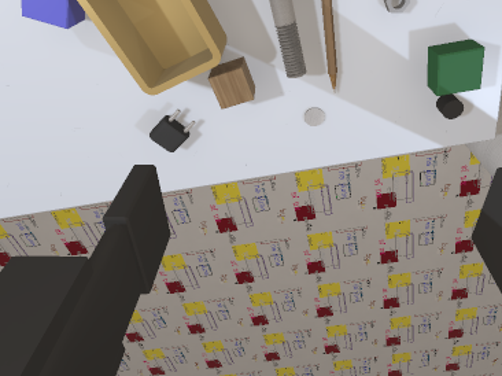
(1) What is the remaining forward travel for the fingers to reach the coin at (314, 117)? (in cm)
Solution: It's 27.3 centimeters.
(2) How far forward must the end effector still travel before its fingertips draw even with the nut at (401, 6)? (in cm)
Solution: The nut at (401, 6): 27.3 centimeters.
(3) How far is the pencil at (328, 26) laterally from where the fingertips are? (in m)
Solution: From here, 0.028 meters to the right.
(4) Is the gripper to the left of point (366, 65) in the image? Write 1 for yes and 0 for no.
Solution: 1
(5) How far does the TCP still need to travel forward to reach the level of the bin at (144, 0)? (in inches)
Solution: 10.6 inches more.
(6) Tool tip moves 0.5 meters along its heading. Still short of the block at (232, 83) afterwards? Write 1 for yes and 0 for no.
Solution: 0
